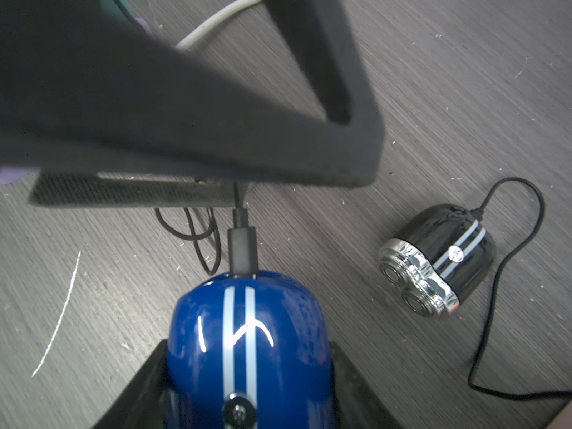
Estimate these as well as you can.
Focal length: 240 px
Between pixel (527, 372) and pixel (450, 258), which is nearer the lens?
pixel (450, 258)
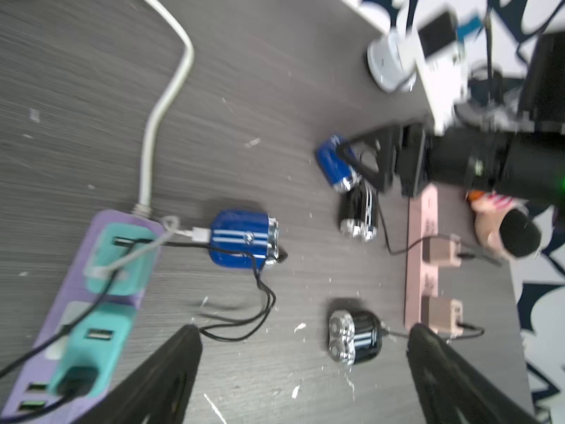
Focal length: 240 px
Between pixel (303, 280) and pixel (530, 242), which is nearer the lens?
pixel (303, 280)
